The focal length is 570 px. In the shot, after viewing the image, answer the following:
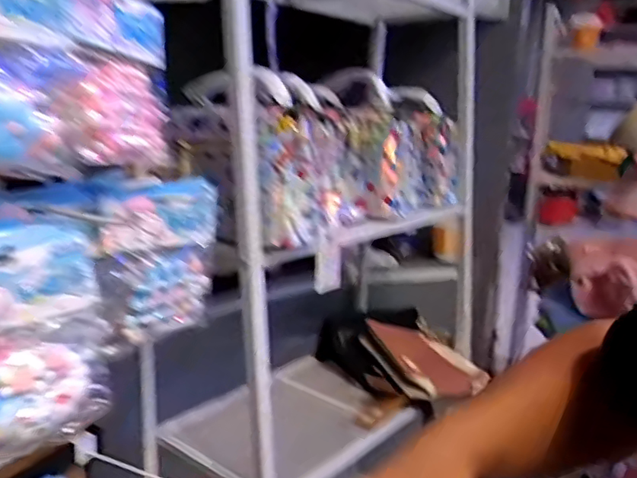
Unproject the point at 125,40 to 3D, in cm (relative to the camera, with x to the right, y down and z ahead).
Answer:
(-18.0, -18.5, 53.3)

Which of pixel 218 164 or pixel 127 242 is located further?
pixel 218 164

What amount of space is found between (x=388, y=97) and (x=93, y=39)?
0.615 metres

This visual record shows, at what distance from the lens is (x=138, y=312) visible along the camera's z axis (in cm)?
59.7

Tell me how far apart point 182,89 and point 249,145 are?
0.162 meters

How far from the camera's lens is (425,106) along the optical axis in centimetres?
104.5

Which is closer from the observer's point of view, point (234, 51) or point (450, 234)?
point (234, 51)

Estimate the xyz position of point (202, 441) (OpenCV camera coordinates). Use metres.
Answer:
(-0.180, 0.314, 0.884)

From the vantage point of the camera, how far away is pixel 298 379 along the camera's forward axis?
3.620 ft

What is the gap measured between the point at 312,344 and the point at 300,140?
0.680 meters

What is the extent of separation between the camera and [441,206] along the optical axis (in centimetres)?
103.5

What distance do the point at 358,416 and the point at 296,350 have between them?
329mm

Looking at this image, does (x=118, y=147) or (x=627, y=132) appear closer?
(x=118, y=147)

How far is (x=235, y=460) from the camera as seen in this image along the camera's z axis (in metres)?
0.835

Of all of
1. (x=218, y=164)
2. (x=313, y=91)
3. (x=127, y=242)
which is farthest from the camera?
(x=313, y=91)

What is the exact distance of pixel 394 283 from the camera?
1.334 m

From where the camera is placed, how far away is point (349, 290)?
125.4 cm

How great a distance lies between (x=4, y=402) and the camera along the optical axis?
0.401 meters

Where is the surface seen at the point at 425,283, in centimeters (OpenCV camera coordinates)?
(25.2, 10.5, 135.2)

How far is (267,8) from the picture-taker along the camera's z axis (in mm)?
998

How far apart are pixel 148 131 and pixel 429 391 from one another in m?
0.661

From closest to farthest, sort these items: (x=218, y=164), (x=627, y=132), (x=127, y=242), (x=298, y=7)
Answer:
(x=127, y=242) < (x=218, y=164) < (x=298, y=7) < (x=627, y=132)

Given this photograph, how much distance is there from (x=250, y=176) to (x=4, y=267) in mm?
326
